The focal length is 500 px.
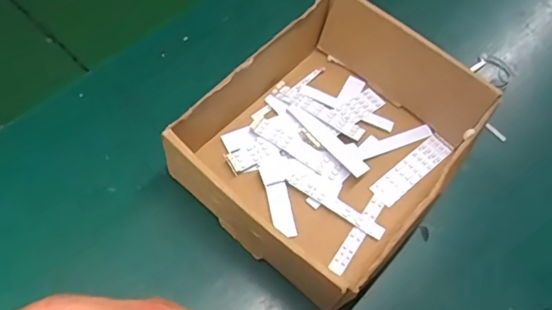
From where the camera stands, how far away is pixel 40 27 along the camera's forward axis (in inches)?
19.13

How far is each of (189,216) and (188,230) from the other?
11 millimetres

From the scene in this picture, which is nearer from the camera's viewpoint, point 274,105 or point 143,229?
point 143,229

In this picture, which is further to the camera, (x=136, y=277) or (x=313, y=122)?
(x=313, y=122)

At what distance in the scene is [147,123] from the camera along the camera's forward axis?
0.429m

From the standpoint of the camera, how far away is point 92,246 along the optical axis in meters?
0.371

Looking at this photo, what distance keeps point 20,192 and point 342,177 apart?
258 mm

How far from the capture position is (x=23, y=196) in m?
0.384

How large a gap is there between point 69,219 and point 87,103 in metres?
0.111

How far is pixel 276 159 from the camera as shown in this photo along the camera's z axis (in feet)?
1.373

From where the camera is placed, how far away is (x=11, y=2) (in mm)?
496

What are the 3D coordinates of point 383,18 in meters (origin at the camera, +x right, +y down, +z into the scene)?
(0.092, -0.117, 0.425)

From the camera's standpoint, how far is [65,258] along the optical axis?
0.364 metres

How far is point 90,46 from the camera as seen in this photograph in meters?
0.484

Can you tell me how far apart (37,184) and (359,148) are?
267 millimetres

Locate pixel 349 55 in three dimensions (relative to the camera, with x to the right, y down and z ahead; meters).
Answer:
(0.069, -0.094, 0.468)

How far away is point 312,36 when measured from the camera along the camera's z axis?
0.468 meters

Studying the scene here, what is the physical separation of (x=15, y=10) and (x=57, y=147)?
0.182 m

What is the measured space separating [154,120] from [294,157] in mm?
127

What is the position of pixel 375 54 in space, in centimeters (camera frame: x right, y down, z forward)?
(9.0, -9.1, 45.1)

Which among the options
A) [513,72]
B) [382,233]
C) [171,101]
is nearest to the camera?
[382,233]

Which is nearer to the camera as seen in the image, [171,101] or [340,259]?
[340,259]

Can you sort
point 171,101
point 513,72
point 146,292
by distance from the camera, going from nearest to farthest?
point 146,292 < point 171,101 < point 513,72
